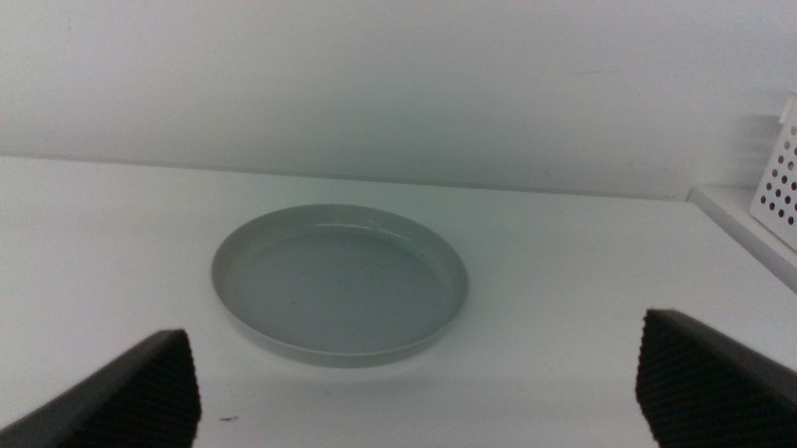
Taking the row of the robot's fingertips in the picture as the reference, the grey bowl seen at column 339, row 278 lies above it.
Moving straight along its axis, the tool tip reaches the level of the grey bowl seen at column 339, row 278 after 29.2 centimetres.
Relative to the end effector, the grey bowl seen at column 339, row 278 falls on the left.
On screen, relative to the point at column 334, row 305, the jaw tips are lower.
